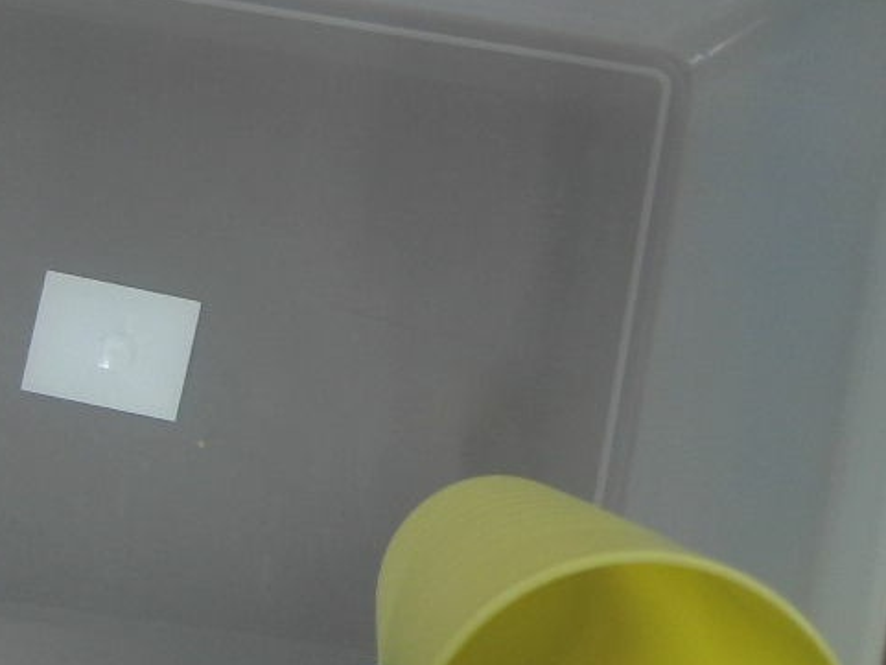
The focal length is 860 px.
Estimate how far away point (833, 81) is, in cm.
18.2
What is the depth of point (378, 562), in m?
0.244
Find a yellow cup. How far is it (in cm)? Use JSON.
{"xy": [487, 597], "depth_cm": 16.1}
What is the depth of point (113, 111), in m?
0.245
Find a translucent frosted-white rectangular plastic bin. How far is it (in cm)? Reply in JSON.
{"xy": [507, 126], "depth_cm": 24.6}
